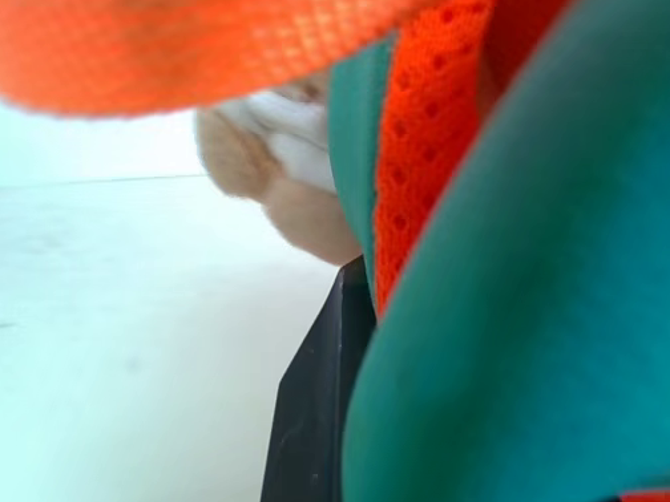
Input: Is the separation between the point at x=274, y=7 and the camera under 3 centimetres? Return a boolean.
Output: False
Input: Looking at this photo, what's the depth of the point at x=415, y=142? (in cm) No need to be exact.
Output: About 7 centimetres
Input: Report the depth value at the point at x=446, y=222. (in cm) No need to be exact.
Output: About 6 centimetres
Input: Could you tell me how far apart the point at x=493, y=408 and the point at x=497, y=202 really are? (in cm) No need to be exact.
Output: About 2 centimetres
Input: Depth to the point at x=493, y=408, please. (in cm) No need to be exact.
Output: About 5 centimetres
